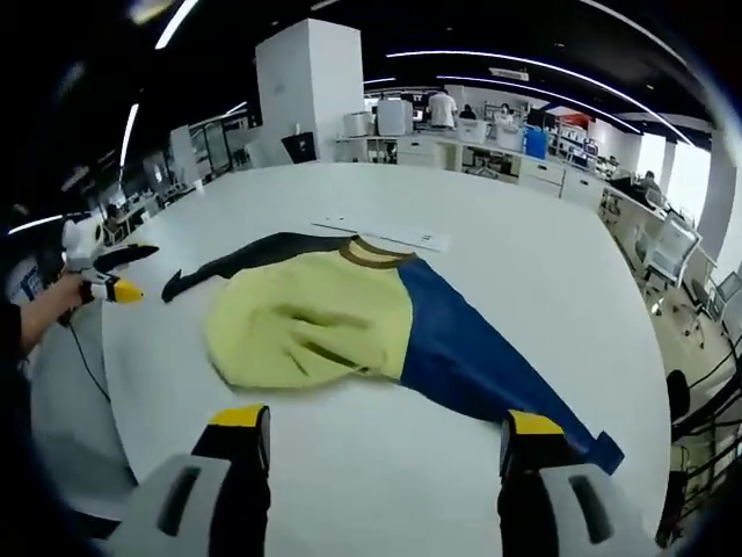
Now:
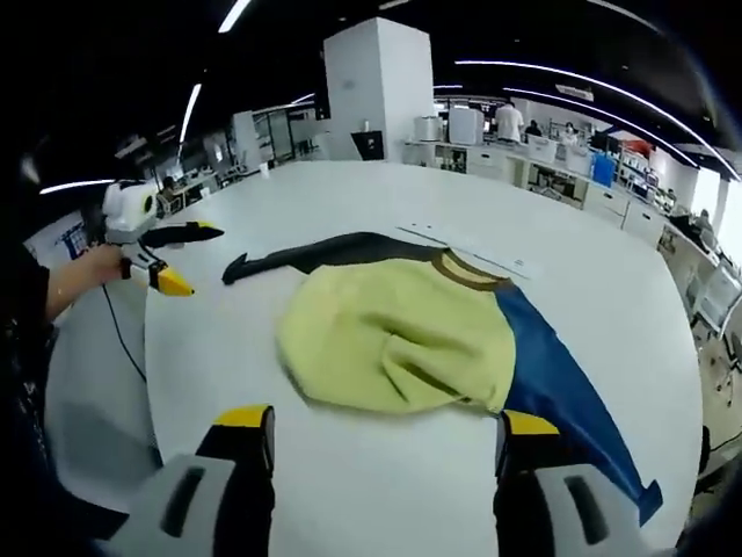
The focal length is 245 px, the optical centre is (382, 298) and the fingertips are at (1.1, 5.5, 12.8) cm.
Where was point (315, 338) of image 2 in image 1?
[234, 333]
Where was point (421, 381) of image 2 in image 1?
[322, 357]
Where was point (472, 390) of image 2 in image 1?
[367, 359]
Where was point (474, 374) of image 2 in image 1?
[367, 344]
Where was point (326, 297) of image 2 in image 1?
[243, 297]
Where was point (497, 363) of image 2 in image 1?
[392, 332]
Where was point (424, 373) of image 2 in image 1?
[324, 350]
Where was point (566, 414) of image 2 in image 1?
[475, 374]
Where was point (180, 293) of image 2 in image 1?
[133, 298]
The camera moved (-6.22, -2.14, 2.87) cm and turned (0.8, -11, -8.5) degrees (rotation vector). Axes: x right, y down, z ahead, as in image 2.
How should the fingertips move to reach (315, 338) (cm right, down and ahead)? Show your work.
In image 1: (234, 333)
Lens distortion: too large to triangulate
Depth by eye ≈ 27.4 cm
Right of the camera ≈ -7.8 cm
Down from the camera ≈ 4.6 cm
From the fingertips = (right, down, depth) - fingertips = (-7.8, 4.6, 27.4) - (1.1, 5.5, 12.8) = (-8.9, -0.9, 14.6) cm
Between the fingers? no
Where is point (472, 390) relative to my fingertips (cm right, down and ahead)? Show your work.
In image 1: (367, 359)
Lens distortion: too large to triangulate
Depth by eye ≈ 19.4 cm
Right of the camera ≈ 7.9 cm
Down from the camera ≈ 8.1 cm
From the fingertips = (right, down, depth) - fingertips = (7.9, 8.1, 19.4) - (1.1, 5.5, 12.8) = (6.8, 2.6, 6.6) cm
Between the fingers? no
